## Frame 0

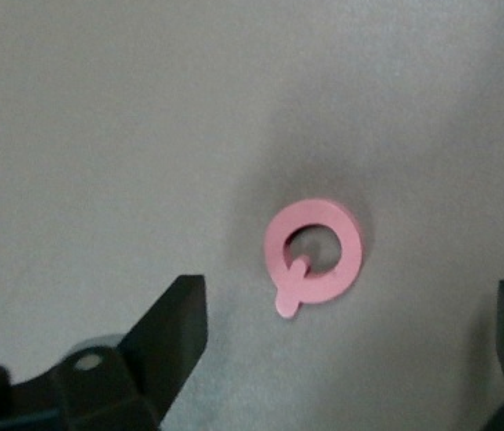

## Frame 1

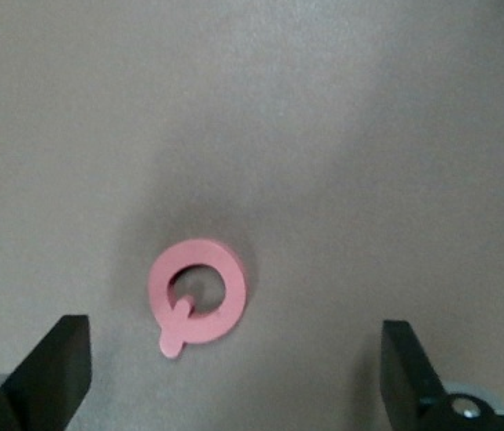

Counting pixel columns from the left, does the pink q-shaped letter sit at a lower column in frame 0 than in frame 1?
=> no
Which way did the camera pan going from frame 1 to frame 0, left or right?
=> left
